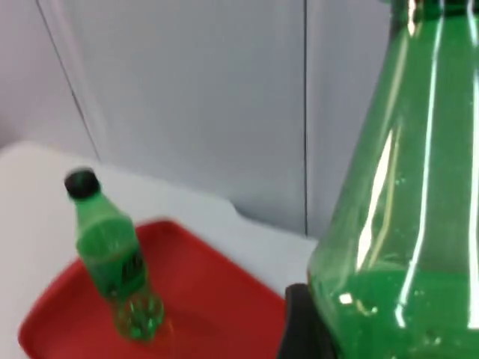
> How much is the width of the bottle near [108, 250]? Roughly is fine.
About 6 centimetres
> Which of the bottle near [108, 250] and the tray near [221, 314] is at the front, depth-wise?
The bottle
